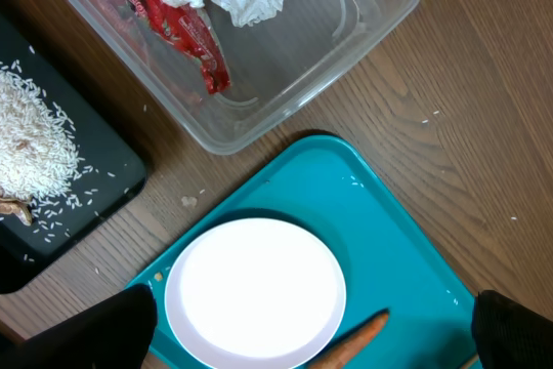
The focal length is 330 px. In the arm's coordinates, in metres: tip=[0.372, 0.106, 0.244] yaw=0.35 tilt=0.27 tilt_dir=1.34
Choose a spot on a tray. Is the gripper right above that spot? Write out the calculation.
Tray: pixel (317, 189)
Going straight down, the gripper lands at: (278, 163)
Gap right in the image ≈ 0.040 m
Gap up in the image ≈ -0.028 m
Image right, in the arm's axes = (cos(yaw), sin(yaw)) = (cos(0.35), sin(0.35)) = (0.939, 0.343)
Image up, in the arm's axes = (-sin(yaw), cos(yaw)) = (-0.343, 0.939)
Move = gap right · image right + gap up · image up = 0.040 · (0.939, 0.343) + (-0.028) · (-0.343, 0.939) = (0.047, -0.013) m
Goal = tip + move = (0.372, 0.106) + (0.047, -0.013) = (0.419, 0.093) m
Length of the move = √(0.047² + (-0.013)²) = 0.049 m
Lined up (within 0.02 m)? 0.049 ≥ 0.02, so no
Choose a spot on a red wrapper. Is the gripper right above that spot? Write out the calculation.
Red wrapper: pixel (181, 24)
Going straight down, the gripper lands at: (278, 163)
Gap right in the image ≈ -0.076 m
Gap up in the image ≈ 0.118 m
Image right, in the arm's axes = (cos(yaw), sin(yaw)) = (cos(0.35), sin(0.35)) = (0.939, 0.343)
Image up, in the arm's axes = (-sin(yaw), cos(yaw)) = (-0.343, 0.939)
Move = gap right · image right + gap up · image up = -0.076 · (0.939, 0.343) + 0.118 · (-0.343, 0.939) = (-0.112, 0.085) m
Goal = tip + move = (0.372, 0.106) + (-0.112, 0.085) = (0.260, 0.191) m
Length of the move = √((-0.112)² + 0.085²) = 0.141 m
Lined up (within 0.02 m)? 0.141 ≥ 0.02, so no
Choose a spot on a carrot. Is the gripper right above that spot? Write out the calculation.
Carrot: pixel (347, 349)
Going straight down, the gripper lands at: (278, 163)
Gap right in the image ≈ 0.073 m
Gap up in the image ≈ -0.213 m
Image right, in the arm's axes = (cos(yaw), sin(yaw)) = (cos(0.35), sin(0.35)) = (0.939, 0.343)
Image up, in the arm's axes = (-sin(yaw), cos(yaw)) = (-0.343, 0.939)
Move = gap right · image right + gap up · image up = 0.073 · (0.939, 0.343) + (-0.213) · (-0.343, 0.939) = (0.142, -0.175) m
Goal = tip + move = (0.372, 0.106) + (0.142, -0.175) = (0.514, -0.069) m
Length of the move = √(0.142² + (-0.175)²) = 0.225 m
Lined up (within 0.02 m)? 0.225 ≥ 0.02, so no
